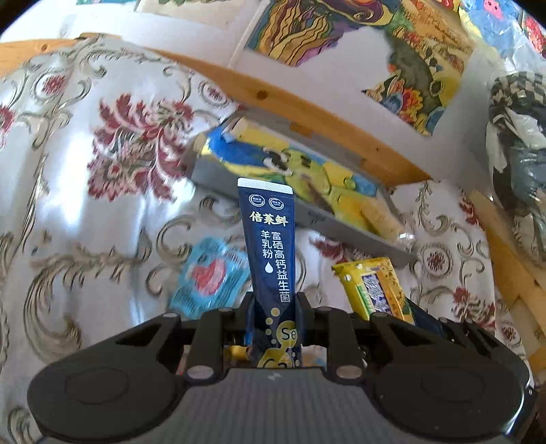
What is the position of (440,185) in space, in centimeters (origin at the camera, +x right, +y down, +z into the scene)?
(37.7, -12.0, 48.3)

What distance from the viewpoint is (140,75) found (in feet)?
0.90

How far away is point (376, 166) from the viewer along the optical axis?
21.72 inches

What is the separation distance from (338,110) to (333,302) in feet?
1.52

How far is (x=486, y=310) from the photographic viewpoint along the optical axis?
28.4 centimetres

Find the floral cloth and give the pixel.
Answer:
(85, 178)

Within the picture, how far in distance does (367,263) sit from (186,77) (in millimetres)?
381

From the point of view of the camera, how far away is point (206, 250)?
258mm

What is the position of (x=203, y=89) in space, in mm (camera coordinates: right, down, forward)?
(-120, -246, 357)

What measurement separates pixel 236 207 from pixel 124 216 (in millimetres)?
152

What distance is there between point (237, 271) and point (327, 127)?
15.74 inches

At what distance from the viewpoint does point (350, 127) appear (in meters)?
0.50

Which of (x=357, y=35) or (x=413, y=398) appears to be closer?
(x=413, y=398)

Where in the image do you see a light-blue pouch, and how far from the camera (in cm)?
(210, 277), 24.1 cm

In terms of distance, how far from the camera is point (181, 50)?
17.30 inches

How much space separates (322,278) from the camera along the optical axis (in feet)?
1.01

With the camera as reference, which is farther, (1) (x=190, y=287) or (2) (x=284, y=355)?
(1) (x=190, y=287)

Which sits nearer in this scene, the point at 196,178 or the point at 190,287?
the point at 190,287

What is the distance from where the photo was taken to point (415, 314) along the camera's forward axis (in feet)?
0.59
